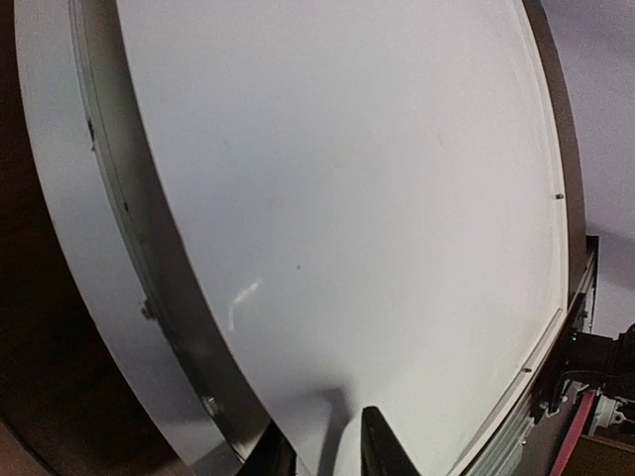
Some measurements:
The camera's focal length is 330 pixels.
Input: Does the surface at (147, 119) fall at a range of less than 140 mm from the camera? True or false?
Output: true
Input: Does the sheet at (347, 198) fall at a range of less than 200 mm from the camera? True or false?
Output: true
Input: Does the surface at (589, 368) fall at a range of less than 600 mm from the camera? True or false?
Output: true
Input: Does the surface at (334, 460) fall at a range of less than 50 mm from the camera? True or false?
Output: false
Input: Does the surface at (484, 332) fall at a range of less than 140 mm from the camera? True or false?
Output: false
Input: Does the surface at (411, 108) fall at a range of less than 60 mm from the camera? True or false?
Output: false
